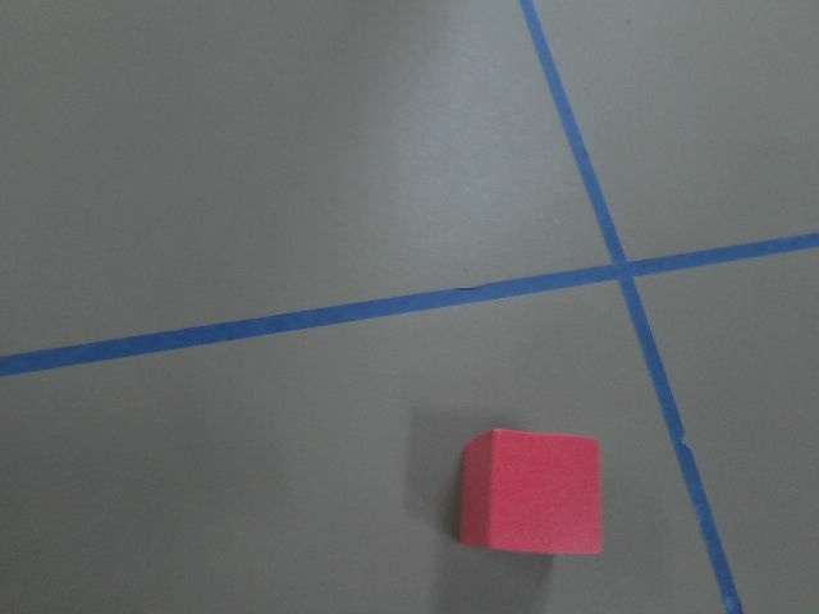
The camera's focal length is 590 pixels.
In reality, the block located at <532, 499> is 6.7cm wide.
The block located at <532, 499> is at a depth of 26.3cm.
